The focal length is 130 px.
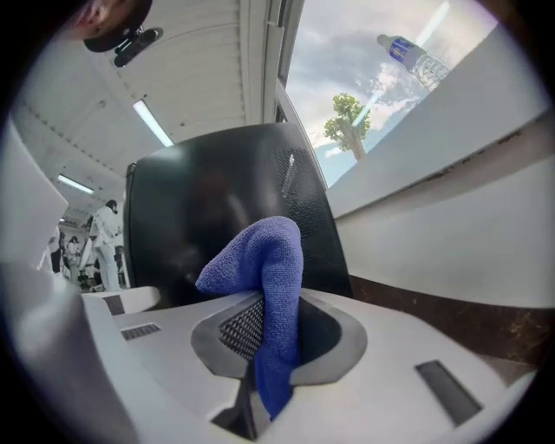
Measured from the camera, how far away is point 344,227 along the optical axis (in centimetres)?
41.4

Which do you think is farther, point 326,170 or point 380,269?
point 326,170

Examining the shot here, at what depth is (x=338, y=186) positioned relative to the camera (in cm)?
34.9

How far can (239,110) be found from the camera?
2.132 m

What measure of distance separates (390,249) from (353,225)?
0.138 meters

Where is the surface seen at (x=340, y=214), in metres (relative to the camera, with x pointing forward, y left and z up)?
(0.381, -0.183, 0.024)

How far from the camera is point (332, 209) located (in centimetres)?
41.1

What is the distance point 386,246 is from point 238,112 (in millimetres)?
3227

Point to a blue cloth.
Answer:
[261, 252]

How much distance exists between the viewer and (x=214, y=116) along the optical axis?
2.071 meters

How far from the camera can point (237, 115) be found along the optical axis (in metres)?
2.237

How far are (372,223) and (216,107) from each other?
3115 millimetres

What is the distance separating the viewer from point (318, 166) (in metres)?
1.072

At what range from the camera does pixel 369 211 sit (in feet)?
0.952

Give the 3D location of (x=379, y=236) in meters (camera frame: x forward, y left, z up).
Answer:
(0.273, -0.240, -0.034)

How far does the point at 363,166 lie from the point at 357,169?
2.1cm
